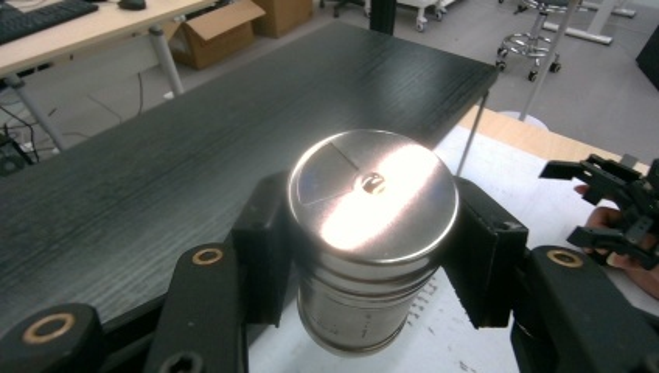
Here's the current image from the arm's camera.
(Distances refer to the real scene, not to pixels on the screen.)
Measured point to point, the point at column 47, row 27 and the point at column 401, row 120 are 129 cm apart.
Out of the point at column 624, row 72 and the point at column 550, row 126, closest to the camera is the point at column 550, row 126.
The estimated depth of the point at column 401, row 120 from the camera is 26 cm.
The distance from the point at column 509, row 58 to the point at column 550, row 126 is 71 cm.
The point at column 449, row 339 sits 35 cm from the camera.
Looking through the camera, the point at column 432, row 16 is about 278 cm away.
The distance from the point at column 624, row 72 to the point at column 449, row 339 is 266 cm.
